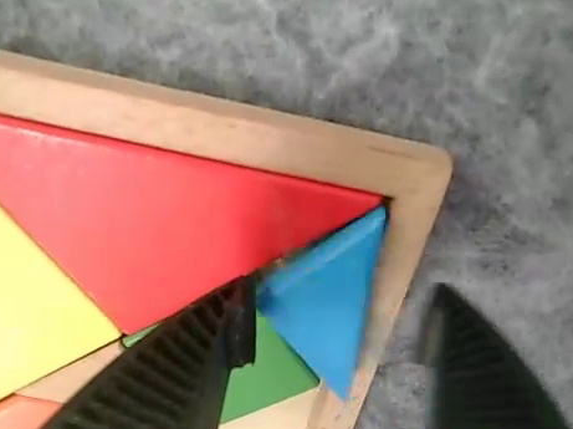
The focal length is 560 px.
Input: Tell me the distance between the camera and the surface at 21,76. Reply in plain English.
Output: Approximately 108 mm.
Input: From the camera, how far is the square wooden tray at 262,133? Reply in plain English.
Output: 113 mm from the camera.
Input: Could you work out the distance between the square wooden tray at 262,133 and the small blue wooden triangle at 317,275? Reply in plain English.
Output: Roughly 33 mm in a straight line.
